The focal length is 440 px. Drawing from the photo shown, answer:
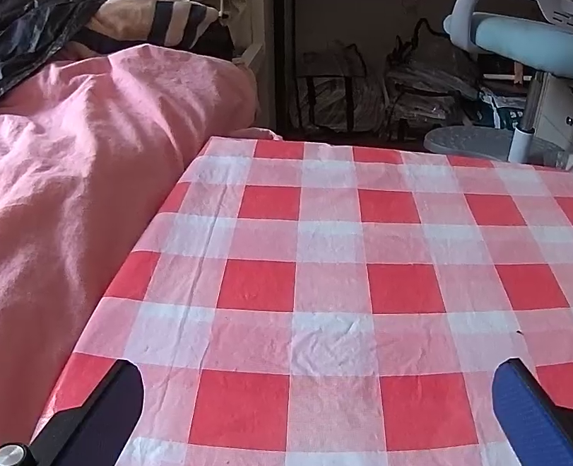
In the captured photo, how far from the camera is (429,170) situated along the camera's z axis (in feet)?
1.552

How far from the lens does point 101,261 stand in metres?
0.346

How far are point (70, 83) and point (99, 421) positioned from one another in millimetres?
588

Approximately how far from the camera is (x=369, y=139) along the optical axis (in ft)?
4.928

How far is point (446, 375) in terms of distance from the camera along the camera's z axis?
0.265 meters

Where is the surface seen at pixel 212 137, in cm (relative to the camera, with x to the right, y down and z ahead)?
(-9.4, -12.0, 53.8)

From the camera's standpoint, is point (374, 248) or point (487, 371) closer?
point (487, 371)

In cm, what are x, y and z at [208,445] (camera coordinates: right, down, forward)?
(-4.7, 12.3, 23.0)

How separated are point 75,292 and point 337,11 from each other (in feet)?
5.205

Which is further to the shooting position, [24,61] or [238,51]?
[238,51]

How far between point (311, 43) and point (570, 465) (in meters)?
1.776

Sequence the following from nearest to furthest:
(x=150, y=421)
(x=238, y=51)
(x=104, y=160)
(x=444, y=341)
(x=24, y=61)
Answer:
(x=150, y=421), (x=444, y=341), (x=104, y=160), (x=24, y=61), (x=238, y=51)

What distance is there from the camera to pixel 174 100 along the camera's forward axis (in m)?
0.556

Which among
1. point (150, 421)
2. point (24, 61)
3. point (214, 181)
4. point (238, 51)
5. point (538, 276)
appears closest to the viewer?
point (150, 421)

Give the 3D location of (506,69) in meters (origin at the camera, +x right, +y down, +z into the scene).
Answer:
(0.836, -0.635, 1.437)

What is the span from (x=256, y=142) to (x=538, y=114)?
113.1 cm

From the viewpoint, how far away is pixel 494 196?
1.422ft

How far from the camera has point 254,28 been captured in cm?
106.2

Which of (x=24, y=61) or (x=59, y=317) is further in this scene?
(x=24, y=61)

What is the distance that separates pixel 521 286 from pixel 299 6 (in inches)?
61.28

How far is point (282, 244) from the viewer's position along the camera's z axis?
0.376 meters

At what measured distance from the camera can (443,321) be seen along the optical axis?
303 mm

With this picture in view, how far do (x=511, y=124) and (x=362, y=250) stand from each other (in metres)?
1.284
